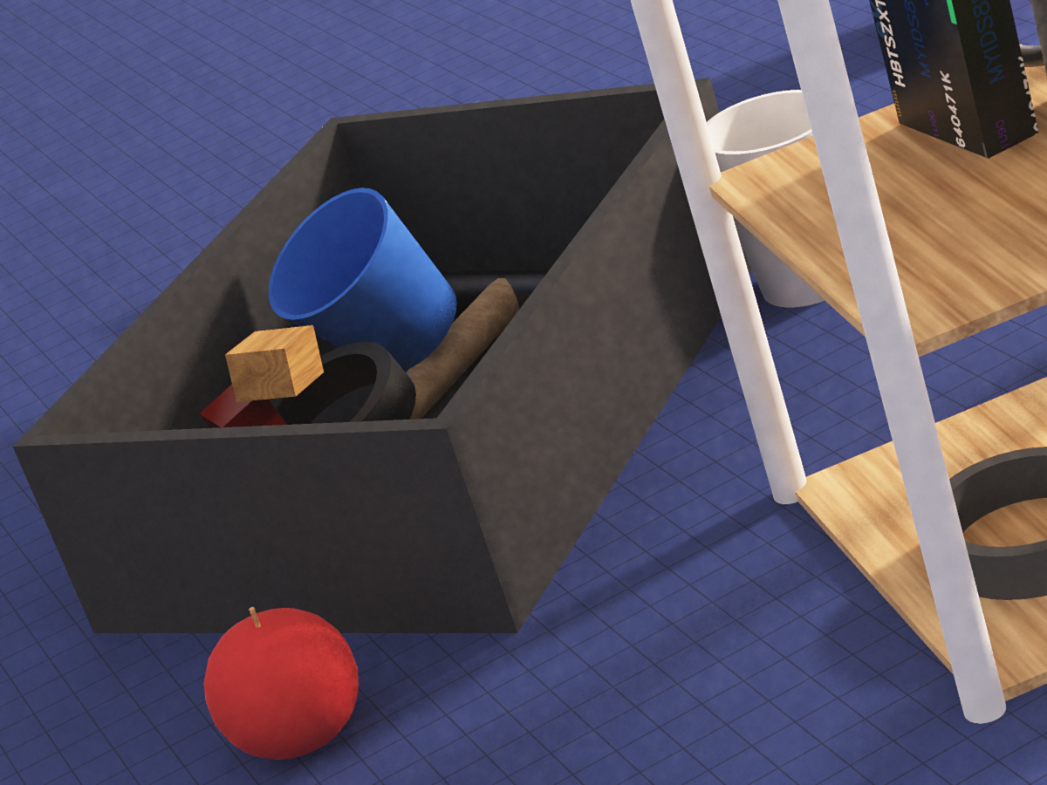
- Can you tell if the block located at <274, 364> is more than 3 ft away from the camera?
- yes
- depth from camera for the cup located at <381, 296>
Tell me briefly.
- Depth: 5.0 ft.
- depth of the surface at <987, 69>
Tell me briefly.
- Looks like 3.9 ft.
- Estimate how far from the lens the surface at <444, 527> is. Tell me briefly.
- Around 4.3 ft.
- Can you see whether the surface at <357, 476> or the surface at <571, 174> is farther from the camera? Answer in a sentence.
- That would be the surface at <571, 174>.
